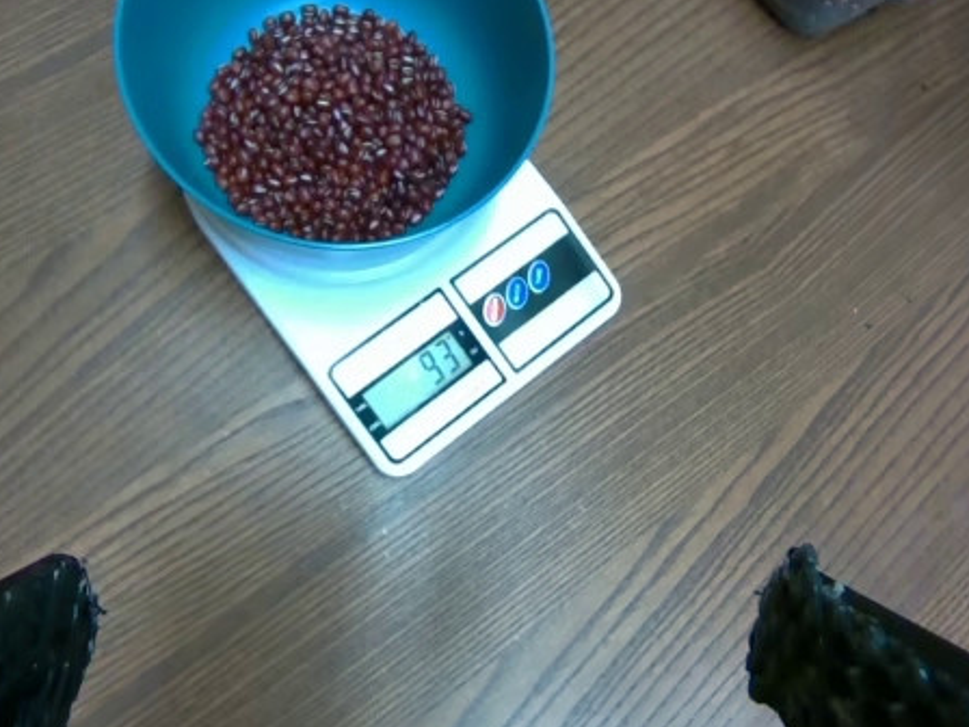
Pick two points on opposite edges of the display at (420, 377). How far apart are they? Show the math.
Real size ≈ 5.2 cm
Edges: (374, 412), (462, 346)
Size in the image = √((462 - 374)² + (412 - 346)²) = 110 px
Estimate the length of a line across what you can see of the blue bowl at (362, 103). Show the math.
Real size ≈ 15.7 cm
Edges: (126, 103), (550, 103)
Size in the image = 550 - 126 = 424 px
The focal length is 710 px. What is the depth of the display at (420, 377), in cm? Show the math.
Distance = focal length × real size / size in the image = 710 × 5.2 / 110 = 33.6 cm
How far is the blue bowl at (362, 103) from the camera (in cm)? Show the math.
Distance = focal length × real size / size in the image = 710 × 15.7 / 424 = 26.3 cm
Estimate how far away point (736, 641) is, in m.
0.344
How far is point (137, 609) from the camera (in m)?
0.309
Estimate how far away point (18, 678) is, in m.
0.080
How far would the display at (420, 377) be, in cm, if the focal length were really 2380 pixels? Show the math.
Distance = focal length × real size / size in the image = 2380 × 5.2 / 110 = 112.5 cm
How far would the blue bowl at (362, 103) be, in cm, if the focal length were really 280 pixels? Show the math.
Distance = focal length × real size / size in the image = 280 × 15.7 / 424 = 10.4 cm
